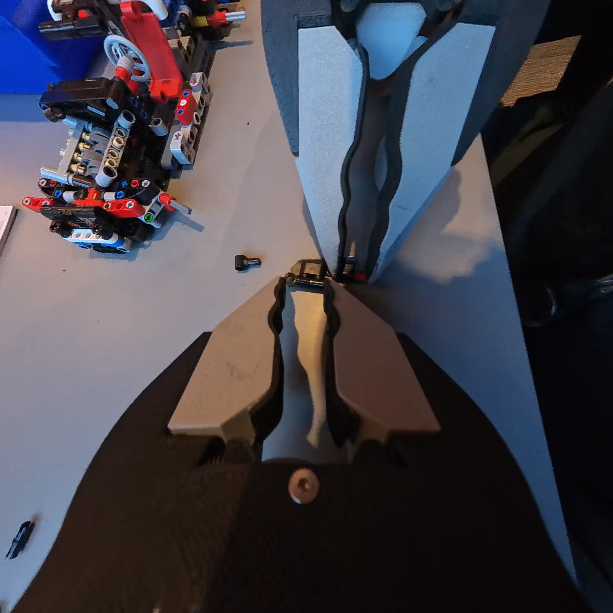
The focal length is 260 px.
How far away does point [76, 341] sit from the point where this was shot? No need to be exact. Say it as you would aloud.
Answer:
Seventeen centimetres.
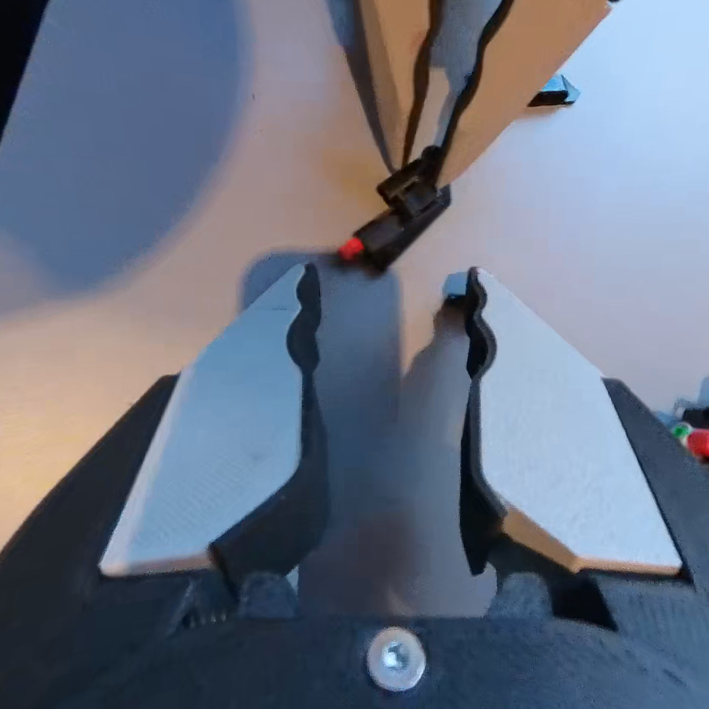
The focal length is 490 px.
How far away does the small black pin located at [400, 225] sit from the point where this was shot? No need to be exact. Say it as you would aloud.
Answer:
Fifteen centimetres.
